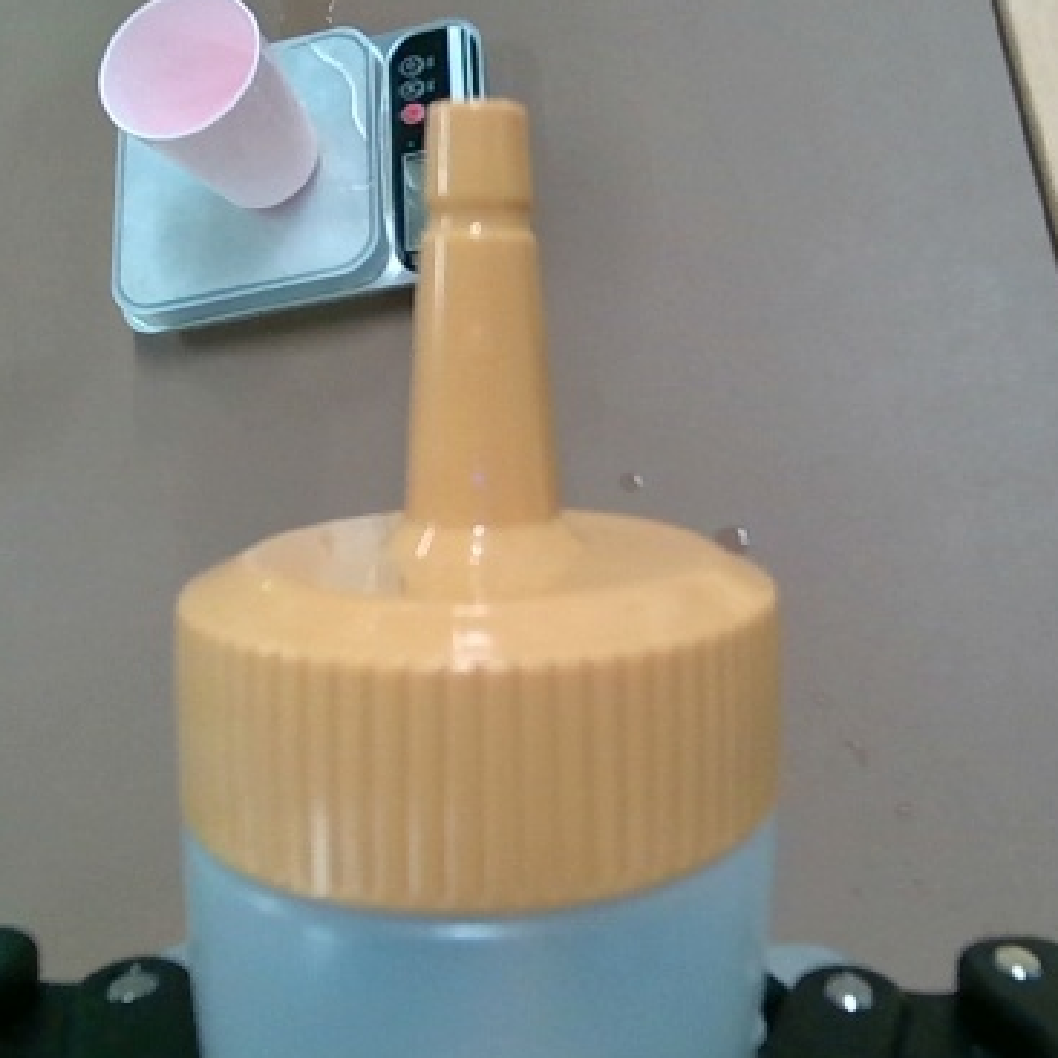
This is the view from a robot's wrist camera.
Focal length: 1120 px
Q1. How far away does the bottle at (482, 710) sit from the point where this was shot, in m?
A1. 0.077m

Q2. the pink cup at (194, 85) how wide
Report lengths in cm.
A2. 6.7cm

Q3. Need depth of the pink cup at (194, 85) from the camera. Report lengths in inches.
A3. 19.7in

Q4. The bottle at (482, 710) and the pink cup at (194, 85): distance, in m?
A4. 0.497m

